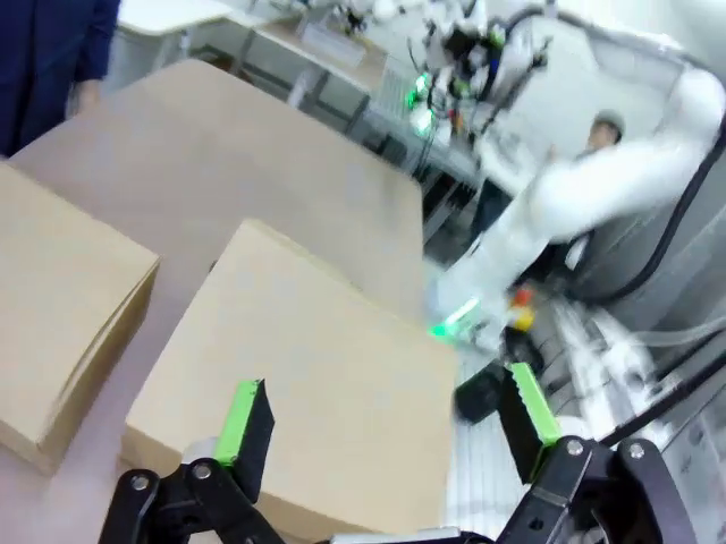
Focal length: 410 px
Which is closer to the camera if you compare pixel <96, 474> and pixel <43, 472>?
pixel <43, 472>

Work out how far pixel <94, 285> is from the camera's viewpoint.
24.5 centimeters

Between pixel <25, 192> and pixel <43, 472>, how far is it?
21.5 centimeters

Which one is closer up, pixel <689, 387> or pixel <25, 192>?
pixel <25, 192>

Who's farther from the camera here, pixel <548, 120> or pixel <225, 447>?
pixel <548, 120>

